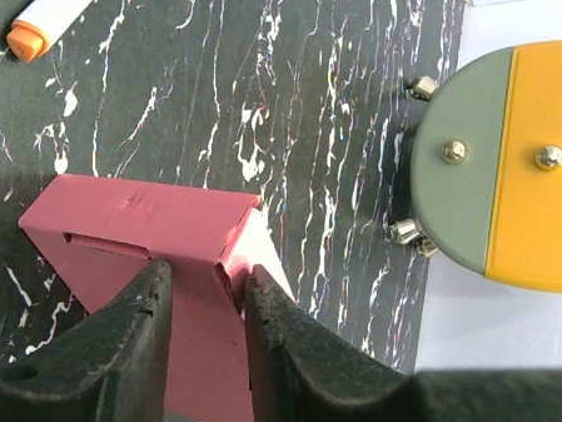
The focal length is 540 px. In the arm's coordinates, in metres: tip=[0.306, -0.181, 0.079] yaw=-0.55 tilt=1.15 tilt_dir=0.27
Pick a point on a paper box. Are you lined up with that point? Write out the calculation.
Paper box: pixel (99, 223)
Where the gripper would land if lowered vertically: (201, 274)
Error right in the picture ≈ -0.006 m
Error up in the picture ≈ 0.012 m
Picture right, in the arm's axes = (cos(yaw), sin(yaw)) = (cos(-0.55), sin(-0.55)) = (0.853, -0.523)
Picture up, in the arm's axes = (-sin(yaw), cos(yaw)) = (0.523, 0.853)
Move = error right · picture right + error up · picture up = -0.006 · (0.853, -0.523) + 0.012 · (0.523, 0.853) = (0.001, 0.013) m
Goal = tip + move = (0.306, -0.181) + (0.001, 0.013) = (0.307, -0.168) m
Length of the move = √(0.001² + 0.013²) = 0.013 m
Lined up (within 0.02 m)? 0.013 < 0.02, so yes
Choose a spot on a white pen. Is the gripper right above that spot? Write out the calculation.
White pen: pixel (44, 20)
Where the gripper would land if lowered vertically: (201, 274)
Error right in the picture ≈ -0.003 m
Error up in the picture ≈ 0.073 m
Picture right, in the arm's axes = (cos(yaw), sin(yaw)) = (cos(-0.55), sin(-0.55)) = (0.853, -0.523)
Picture up, in the arm's axes = (-sin(yaw), cos(yaw)) = (0.523, 0.853)
Move = error right · picture right + error up · picture up = -0.003 · (0.853, -0.523) + 0.073 · (0.523, 0.853) = (0.036, 0.064) m
Goal = tip + move = (0.306, -0.181) + (0.036, 0.064) = (0.342, -0.117) m
Length of the move = √(0.036² + 0.064²) = 0.073 m
Lined up (within 0.02 m)? 0.073 ≥ 0.02, so no
